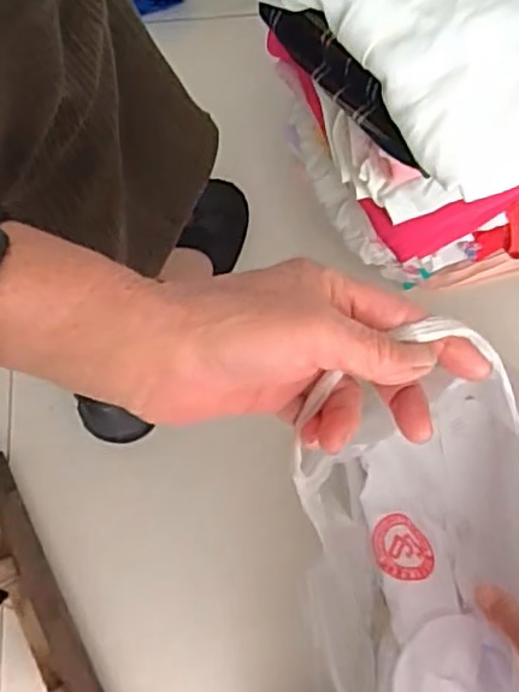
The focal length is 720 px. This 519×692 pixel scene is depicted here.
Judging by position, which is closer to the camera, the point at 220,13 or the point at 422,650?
the point at 422,650

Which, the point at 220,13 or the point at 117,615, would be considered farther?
the point at 220,13

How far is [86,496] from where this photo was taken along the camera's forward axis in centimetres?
65.1

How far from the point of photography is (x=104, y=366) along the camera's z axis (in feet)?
0.908

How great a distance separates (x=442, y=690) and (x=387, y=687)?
1.43 inches

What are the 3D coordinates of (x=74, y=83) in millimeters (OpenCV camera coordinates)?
(-84, -120, 327)

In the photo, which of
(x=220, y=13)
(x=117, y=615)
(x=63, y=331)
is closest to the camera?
(x=63, y=331)

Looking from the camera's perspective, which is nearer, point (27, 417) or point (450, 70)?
point (450, 70)

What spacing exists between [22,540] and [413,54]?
478 millimetres

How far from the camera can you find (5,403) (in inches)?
25.49

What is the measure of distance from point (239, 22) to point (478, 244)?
34.3 centimetres

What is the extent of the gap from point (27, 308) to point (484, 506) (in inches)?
16.01

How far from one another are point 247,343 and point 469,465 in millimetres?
342

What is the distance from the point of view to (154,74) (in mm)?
431

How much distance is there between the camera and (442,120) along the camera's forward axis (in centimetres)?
37.3

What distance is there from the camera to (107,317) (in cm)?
26.8

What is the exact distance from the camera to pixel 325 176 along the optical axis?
0.542 m

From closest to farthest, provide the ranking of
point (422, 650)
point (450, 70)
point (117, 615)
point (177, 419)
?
point (177, 419), point (450, 70), point (422, 650), point (117, 615)

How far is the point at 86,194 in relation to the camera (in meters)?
0.400

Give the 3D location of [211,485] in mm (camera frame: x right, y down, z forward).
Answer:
(-39, 117, 644)

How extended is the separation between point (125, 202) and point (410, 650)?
0.336 metres

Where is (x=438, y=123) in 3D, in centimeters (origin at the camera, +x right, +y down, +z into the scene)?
(9.7, -12.1, 37.4)

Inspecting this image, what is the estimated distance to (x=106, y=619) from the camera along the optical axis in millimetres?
636
